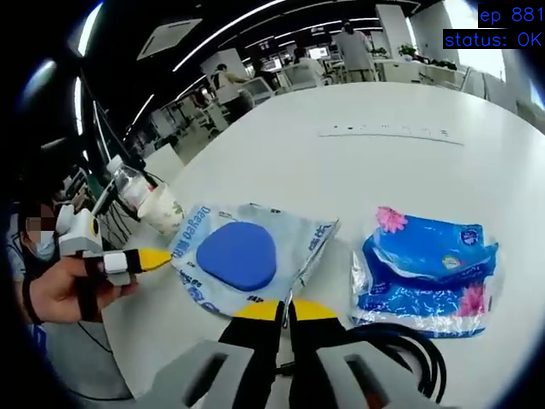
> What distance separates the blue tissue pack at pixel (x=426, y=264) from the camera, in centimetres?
approx. 9.9 centimeters
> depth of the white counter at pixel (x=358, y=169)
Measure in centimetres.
approx. 22.3 centimeters
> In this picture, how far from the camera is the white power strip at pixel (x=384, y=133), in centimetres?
approx. 26.3 centimeters
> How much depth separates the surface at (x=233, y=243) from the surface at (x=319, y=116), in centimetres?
approx. 21.1 centimeters
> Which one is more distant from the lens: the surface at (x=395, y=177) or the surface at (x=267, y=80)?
the surface at (x=267, y=80)
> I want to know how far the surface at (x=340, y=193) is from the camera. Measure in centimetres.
approx. 20.8 centimeters
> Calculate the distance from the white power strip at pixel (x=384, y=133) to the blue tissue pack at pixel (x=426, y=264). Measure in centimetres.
approx. 25.8 centimeters
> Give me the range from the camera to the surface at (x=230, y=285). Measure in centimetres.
approx. 16.6 centimeters
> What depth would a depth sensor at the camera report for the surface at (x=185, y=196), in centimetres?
approx. 36.8 centimeters
